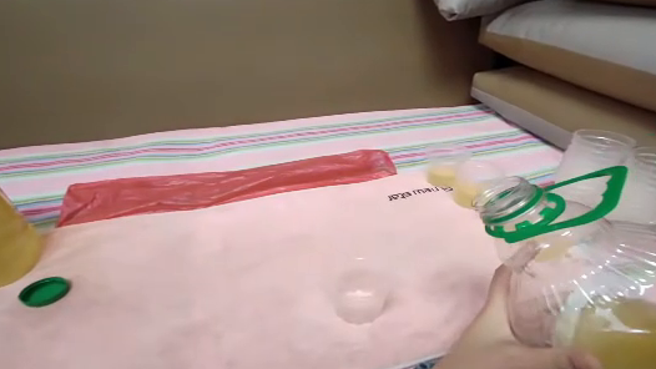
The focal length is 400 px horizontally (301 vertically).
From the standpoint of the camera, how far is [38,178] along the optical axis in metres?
0.694

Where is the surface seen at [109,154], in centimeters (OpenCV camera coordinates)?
(-40.5, -7.6, 77.6)

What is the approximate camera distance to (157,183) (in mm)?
633

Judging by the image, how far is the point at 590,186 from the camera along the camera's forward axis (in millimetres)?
447

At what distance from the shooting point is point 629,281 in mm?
192

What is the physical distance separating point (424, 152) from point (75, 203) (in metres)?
0.523

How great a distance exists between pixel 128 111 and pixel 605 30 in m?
0.926

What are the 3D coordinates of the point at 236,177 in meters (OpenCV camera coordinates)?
(-0.141, -0.016, 0.637)

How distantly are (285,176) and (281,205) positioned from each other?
0.217 feet

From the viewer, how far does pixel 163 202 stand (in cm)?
59.9

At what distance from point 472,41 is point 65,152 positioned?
3.036ft

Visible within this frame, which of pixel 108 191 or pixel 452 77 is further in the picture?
pixel 452 77

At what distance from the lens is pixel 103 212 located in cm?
58.2

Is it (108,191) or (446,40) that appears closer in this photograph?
(108,191)

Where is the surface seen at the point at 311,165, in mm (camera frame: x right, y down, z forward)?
(-26, -42, 640)

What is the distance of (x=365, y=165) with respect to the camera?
2.107 feet

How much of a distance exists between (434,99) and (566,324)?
810mm

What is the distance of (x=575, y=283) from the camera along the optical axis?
20.0cm

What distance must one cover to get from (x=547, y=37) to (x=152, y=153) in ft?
2.485

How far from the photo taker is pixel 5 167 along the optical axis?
75.2 centimetres
